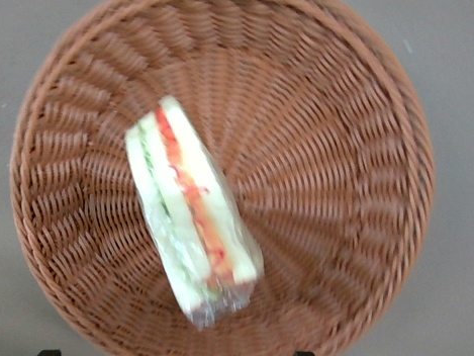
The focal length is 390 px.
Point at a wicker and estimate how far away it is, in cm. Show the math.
Pixel: (302, 104)
Endpoints: (11, 185), (433, 185)
Size in the image = 433 - 11 = 422 px
Real size: about 29.0 cm
Depth = focal length * real size / size in the image = 390 * 29.0 / 422 = 26.8 cm
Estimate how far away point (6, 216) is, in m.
0.336
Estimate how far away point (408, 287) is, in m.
0.339
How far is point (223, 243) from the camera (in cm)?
22.3
